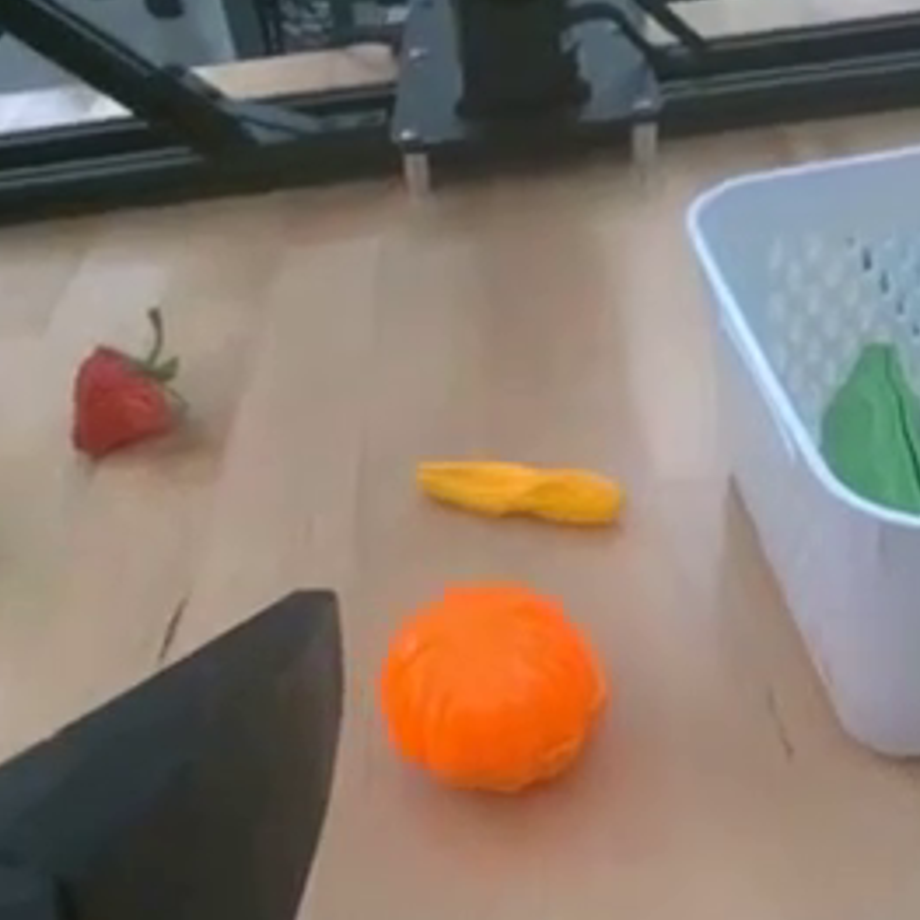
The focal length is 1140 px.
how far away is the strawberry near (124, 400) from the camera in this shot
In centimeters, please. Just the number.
38.9
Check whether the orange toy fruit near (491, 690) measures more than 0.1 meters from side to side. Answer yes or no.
No
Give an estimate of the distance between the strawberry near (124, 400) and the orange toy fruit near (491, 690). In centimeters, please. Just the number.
20.0
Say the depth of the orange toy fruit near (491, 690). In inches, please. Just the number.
10.2
